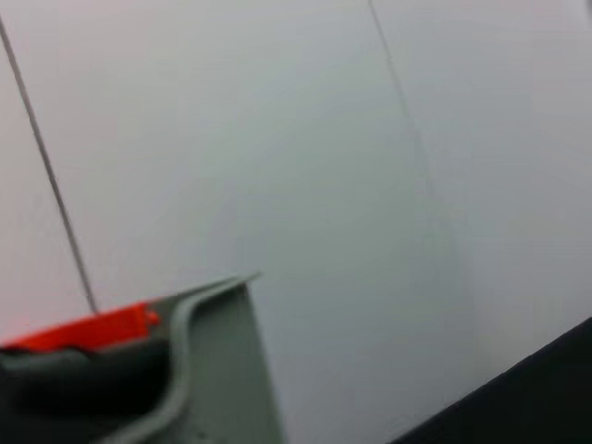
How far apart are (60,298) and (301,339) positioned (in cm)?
20.2

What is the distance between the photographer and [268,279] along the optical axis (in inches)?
19.48

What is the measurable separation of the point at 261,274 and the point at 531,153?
1.203 feet

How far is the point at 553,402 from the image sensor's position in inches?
20.92

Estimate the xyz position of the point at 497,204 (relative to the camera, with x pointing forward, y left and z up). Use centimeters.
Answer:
(62.1, -22.7, 2.2)

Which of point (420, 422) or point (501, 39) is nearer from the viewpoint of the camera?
point (420, 422)

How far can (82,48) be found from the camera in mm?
461

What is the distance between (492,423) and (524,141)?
0.318 m

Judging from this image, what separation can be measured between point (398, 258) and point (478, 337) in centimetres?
12.1

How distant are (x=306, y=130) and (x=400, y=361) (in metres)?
0.237

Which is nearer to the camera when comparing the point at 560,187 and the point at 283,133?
the point at 283,133

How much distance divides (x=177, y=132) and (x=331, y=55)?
0.184 metres

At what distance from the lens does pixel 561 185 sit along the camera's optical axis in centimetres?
66.5

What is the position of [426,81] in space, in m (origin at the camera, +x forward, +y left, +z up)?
(0.611, -0.148, 0.154)

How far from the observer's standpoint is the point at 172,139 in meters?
0.479

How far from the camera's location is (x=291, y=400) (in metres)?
0.487

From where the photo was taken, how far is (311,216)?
0.522 meters

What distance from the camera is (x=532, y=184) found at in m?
0.647

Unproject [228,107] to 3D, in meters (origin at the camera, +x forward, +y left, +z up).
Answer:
(0.506, 0.055, 0.105)

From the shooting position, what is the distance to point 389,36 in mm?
601
